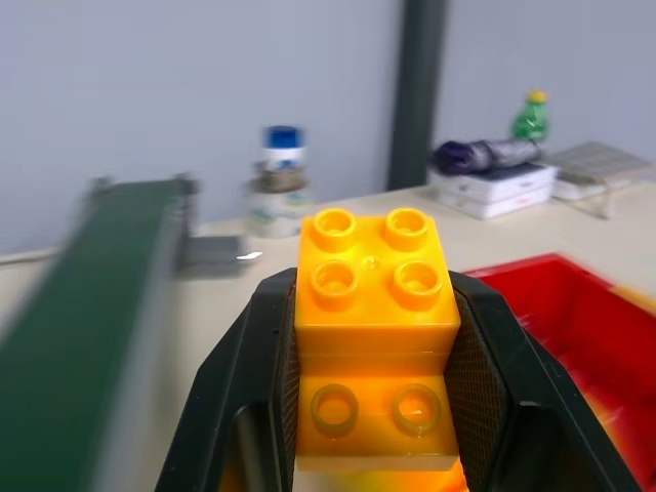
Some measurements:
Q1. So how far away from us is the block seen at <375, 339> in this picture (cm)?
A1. ~7.7 cm

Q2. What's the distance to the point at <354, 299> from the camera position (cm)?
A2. ~7.8 cm

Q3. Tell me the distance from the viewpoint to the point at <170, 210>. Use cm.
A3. ~43.5 cm

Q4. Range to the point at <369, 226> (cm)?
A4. ~9.3 cm

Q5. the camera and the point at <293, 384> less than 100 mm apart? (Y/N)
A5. Y

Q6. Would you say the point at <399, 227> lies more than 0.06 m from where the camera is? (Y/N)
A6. Y

